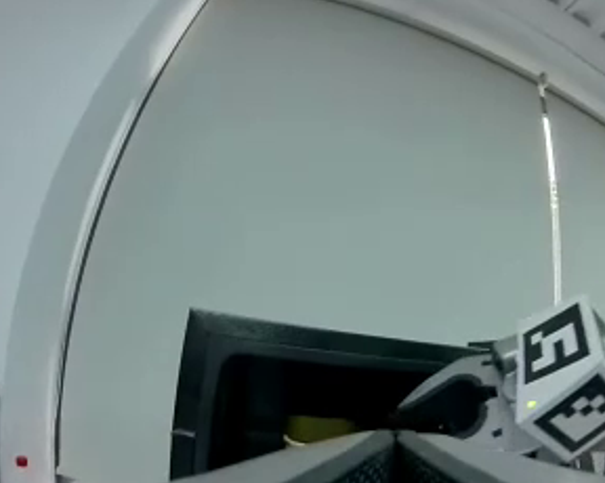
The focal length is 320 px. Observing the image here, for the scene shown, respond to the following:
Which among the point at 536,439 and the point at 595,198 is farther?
the point at 595,198

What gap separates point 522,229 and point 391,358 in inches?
44.40

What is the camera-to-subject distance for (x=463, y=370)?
0.246 meters

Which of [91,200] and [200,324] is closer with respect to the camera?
[200,324]

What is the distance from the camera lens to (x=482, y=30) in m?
1.287

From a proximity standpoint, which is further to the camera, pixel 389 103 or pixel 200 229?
pixel 389 103

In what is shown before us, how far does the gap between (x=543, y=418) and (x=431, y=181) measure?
1078 mm

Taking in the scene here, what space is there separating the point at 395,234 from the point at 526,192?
0.671m

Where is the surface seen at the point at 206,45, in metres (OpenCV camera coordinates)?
(-0.407, -0.782, 1.213)

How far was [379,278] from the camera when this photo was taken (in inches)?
39.08

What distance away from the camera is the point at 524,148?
120.9 centimetres

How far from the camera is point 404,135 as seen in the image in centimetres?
115.3

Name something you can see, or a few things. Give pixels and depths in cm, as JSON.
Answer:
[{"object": "fridge", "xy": [259, 389], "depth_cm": 37.2}]

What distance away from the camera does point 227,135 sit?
3.610ft

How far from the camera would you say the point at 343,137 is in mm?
1127

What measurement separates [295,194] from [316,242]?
0.176m

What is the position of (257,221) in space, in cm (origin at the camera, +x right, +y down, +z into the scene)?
(-14.2, -6.3, 102.2)

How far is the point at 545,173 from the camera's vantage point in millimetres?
1183
